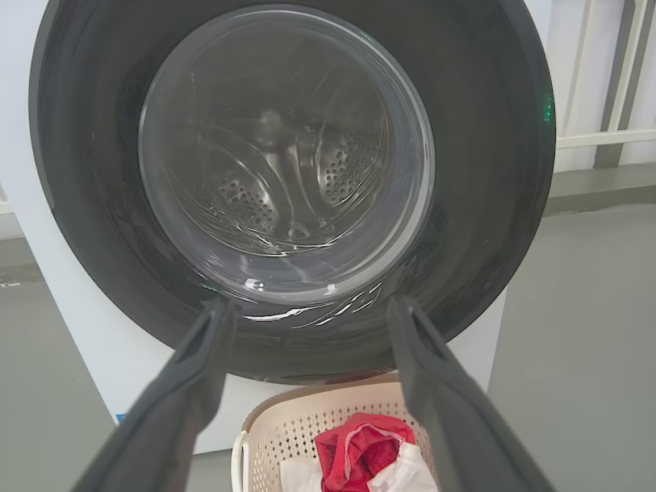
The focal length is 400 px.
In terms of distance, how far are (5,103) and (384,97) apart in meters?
0.390

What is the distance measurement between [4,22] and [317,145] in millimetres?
331

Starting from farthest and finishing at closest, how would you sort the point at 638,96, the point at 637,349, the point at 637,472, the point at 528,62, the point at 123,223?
the point at 638,96 > the point at 637,349 > the point at 637,472 > the point at 123,223 > the point at 528,62

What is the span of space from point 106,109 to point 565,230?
143.5cm

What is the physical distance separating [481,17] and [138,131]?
0.345m

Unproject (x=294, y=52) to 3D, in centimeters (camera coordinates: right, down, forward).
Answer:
(-3.4, -19.6, 41.4)

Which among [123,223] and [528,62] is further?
[123,223]

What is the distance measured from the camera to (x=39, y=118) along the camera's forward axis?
37.0 centimetres

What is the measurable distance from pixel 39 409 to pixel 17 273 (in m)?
0.736

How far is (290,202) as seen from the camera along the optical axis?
1.680ft

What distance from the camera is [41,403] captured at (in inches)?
31.13

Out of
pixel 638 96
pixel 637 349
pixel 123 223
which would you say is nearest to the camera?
pixel 123 223

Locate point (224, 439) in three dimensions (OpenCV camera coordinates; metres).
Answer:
(-0.170, 0.322, 0.625)

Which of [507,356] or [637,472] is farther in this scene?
[507,356]

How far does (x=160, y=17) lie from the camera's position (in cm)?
36.3

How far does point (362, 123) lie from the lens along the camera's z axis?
463 millimetres

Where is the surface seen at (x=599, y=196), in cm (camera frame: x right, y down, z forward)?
(101.5, -18.3, 150.9)

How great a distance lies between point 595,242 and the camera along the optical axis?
4.196ft

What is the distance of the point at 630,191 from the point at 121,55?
69.42 inches

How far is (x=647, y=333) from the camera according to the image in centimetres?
87.2

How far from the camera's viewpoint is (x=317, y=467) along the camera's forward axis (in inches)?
21.41

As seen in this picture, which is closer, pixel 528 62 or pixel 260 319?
pixel 528 62

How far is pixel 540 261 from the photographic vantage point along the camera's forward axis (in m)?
1.196
